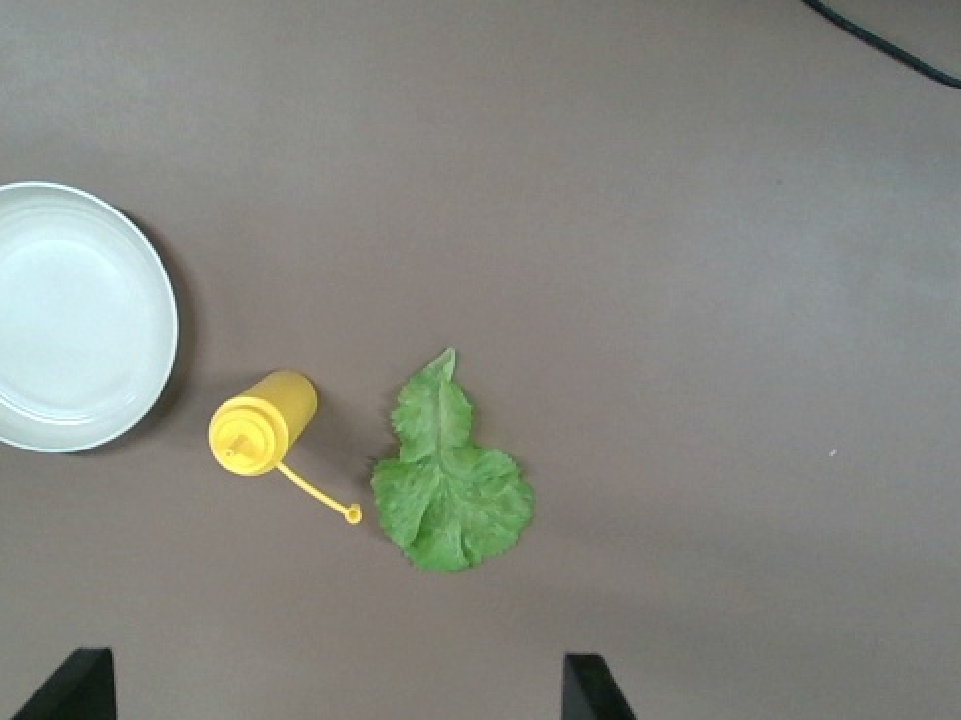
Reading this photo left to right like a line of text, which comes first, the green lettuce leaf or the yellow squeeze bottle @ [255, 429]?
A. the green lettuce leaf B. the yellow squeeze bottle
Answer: B. the yellow squeeze bottle
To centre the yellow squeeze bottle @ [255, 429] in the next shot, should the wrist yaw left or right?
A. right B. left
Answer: B. left
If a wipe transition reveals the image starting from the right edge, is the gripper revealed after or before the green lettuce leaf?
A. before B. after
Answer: B. after
